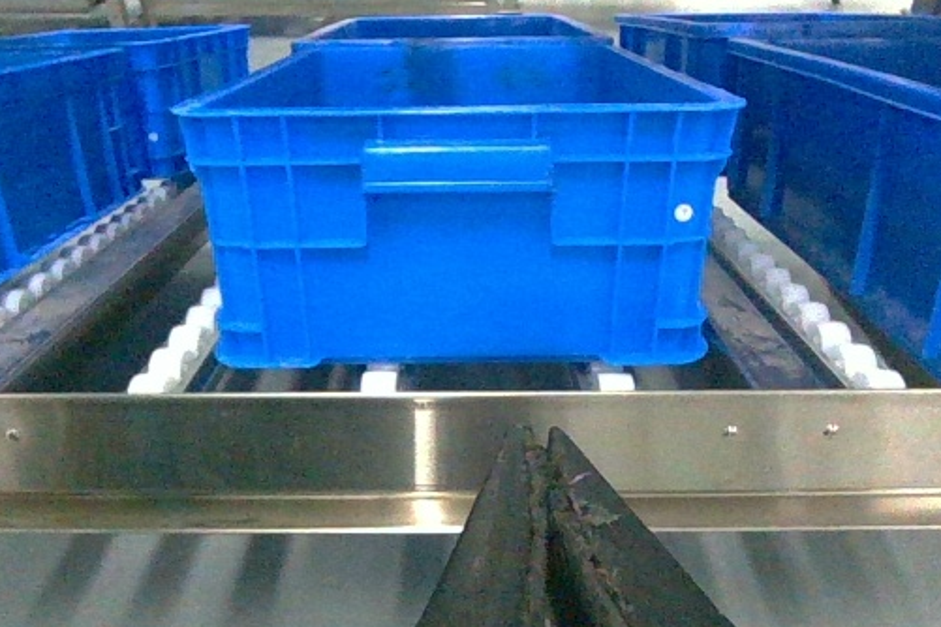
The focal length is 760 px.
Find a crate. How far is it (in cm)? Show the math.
Pixel: (489, 199)
Endpoints: (208, 205), (711, 200)
Size in the image = √((711 − 208)² + (205 − 200)²) = 503 px
Real size ≈ 28.8 cm
Distance = focal length × real size / size in the image = 760 × 28.8 / 503 = 43.5 cm
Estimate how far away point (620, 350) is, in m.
0.459
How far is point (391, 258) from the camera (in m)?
0.428
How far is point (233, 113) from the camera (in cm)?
40.3
